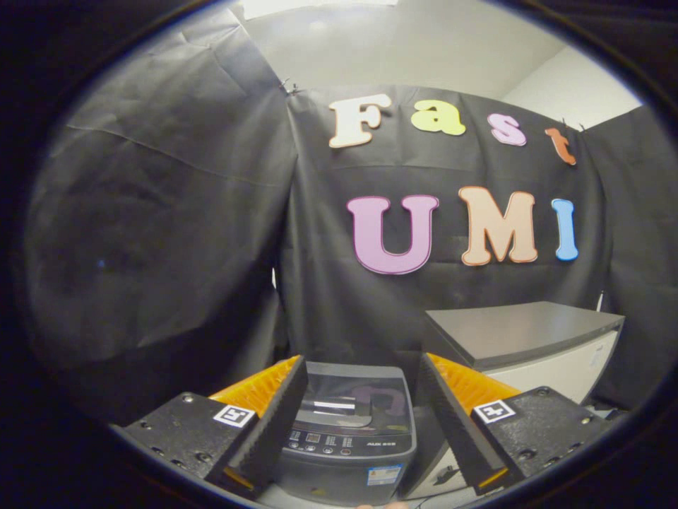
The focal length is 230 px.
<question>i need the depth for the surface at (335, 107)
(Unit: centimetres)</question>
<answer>It's 58.9 centimeters away.</answer>
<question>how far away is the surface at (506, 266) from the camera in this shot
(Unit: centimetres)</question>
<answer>48.2 centimeters from the camera.</answer>
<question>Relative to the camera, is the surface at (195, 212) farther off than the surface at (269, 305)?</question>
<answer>No.</answer>
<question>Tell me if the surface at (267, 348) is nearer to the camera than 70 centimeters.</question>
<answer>Yes.</answer>
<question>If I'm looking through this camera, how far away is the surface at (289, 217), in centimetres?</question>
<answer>That's 61.6 centimeters.</answer>
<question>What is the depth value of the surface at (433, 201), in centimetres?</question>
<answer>Estimated at 52.5 centimeters.</answer>
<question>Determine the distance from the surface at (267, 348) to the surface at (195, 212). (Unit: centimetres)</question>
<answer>About 41.4 centimeters.</answer>
